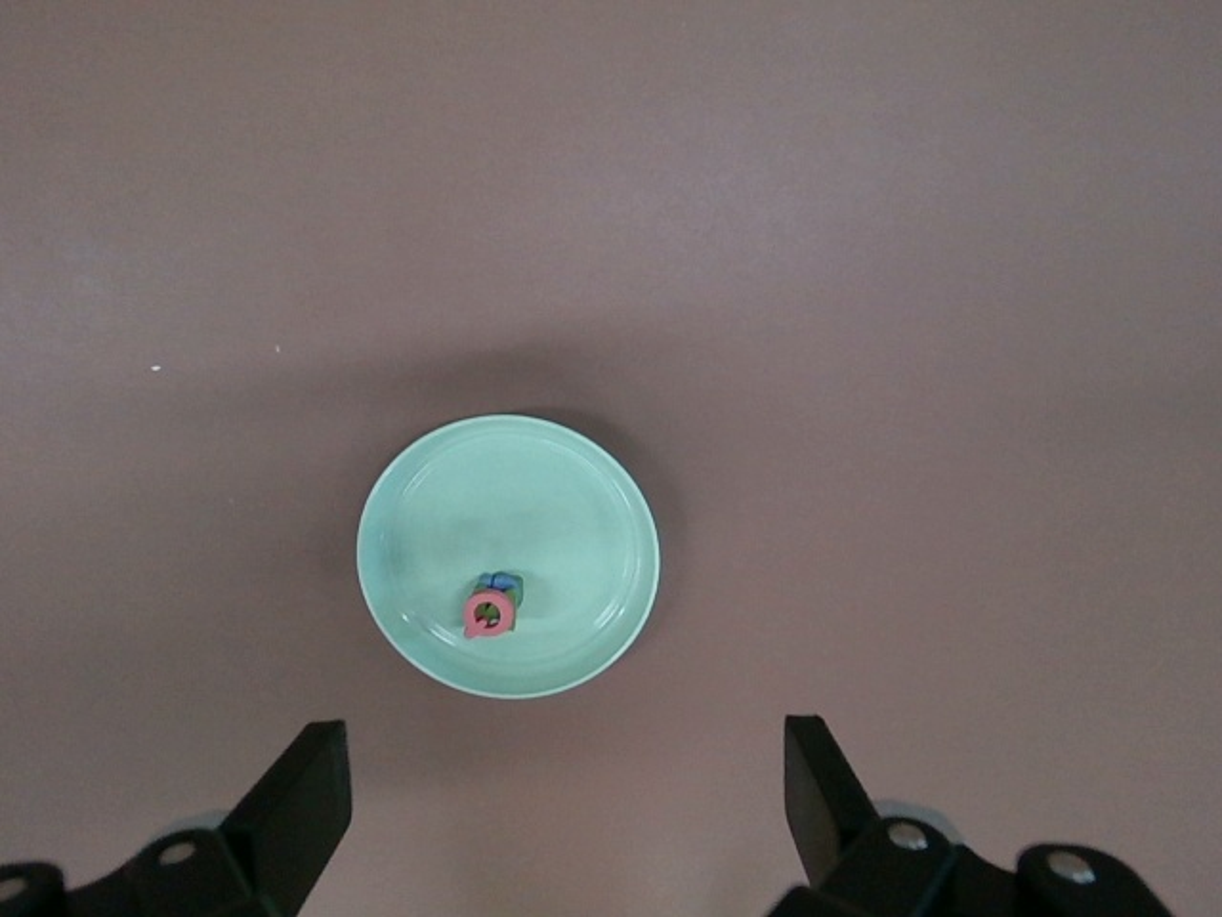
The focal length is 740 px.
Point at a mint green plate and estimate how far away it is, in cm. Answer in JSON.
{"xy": [503, 491], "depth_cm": 49.1}
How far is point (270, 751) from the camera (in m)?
0.543
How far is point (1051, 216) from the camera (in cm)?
45.0
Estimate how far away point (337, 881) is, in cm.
57.1
